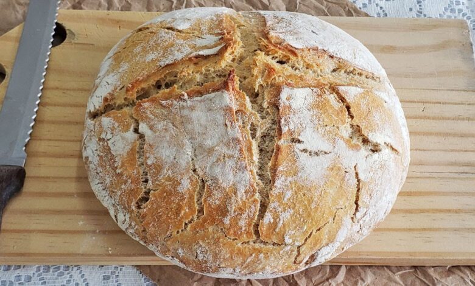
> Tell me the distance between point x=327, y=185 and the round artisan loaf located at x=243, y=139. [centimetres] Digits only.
6.8
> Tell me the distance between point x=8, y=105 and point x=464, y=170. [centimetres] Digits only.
39.0
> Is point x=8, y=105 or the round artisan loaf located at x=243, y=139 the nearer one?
round artisan loaf located at x=243, y=139
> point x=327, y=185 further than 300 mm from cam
Yes.
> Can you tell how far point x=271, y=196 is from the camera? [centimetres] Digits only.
46.7
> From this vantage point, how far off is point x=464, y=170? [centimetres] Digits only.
57.0
